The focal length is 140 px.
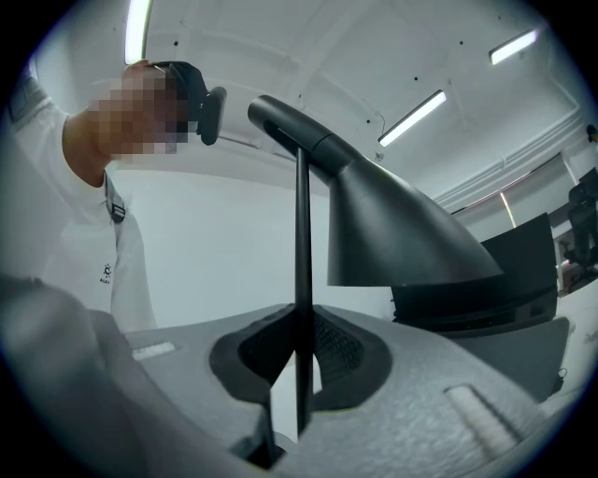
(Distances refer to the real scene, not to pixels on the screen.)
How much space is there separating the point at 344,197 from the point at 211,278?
1.382 metres

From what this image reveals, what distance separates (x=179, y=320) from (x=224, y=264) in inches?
25.66

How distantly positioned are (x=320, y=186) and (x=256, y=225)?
4.754ft

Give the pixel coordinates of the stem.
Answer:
(302,279)

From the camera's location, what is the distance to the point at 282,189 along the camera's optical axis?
1.940 metres

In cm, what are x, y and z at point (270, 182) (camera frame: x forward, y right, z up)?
(202.7, -45.2, 81.2)

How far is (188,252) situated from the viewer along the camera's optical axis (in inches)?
43.16

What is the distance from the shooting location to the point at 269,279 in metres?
1.369

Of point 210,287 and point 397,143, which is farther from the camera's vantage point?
point 397,143

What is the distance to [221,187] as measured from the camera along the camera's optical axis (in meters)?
1.485

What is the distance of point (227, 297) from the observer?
1.139 metres

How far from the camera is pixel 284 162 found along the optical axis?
7.673ft

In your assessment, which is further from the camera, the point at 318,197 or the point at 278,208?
the point at 318,197

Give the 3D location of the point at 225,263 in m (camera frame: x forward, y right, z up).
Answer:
(1.232, -0.708, -0.260)

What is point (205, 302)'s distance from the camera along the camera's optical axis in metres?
1.037

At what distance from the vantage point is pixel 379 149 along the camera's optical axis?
89.95 inches

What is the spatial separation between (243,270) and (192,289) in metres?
0.504

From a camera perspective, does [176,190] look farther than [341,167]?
Yes
